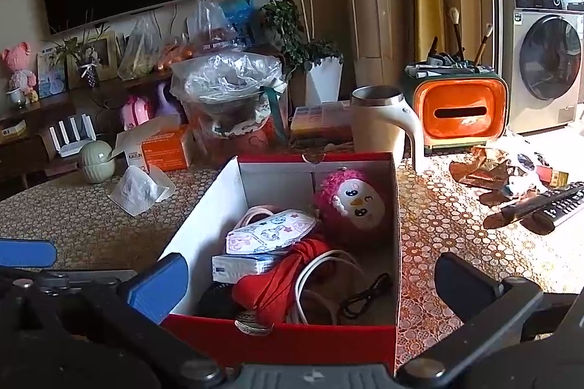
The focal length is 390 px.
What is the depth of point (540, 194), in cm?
49.3
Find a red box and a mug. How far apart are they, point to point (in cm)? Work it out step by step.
Red box: at (285, 181), depth ≈ 51.2 cm
Mug: at (383, 117), depth ≈ 59.5 cm
Difference in the image plane ≈ 17.6 cm
Depth difference = 59.5 − 51.2 = 8.3 cm
Distance = √(difference in the image plane² + depth difference²) = √(17.6² + 8.3²) = 19.5 cm
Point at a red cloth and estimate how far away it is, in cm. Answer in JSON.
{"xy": [265, 293], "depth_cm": 31.0}
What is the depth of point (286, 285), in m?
0.323
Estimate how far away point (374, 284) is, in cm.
38.3
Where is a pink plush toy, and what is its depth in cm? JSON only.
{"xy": [17, 58], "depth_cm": 170.6}
